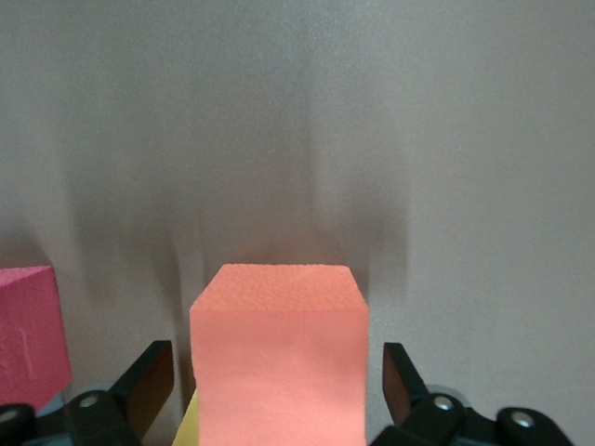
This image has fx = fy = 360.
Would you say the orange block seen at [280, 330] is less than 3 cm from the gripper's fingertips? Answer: No.
